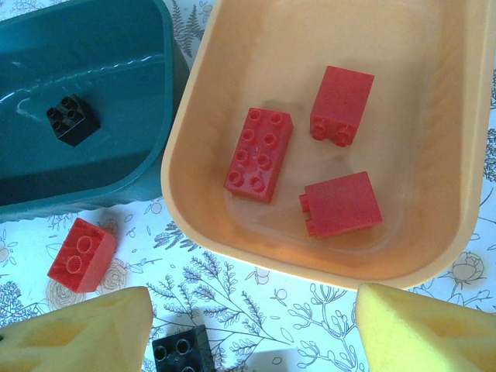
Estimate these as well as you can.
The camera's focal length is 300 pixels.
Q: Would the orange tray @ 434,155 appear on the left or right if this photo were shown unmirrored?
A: right
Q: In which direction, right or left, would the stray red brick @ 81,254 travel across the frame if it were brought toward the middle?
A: right
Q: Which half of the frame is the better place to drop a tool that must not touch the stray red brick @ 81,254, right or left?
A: right
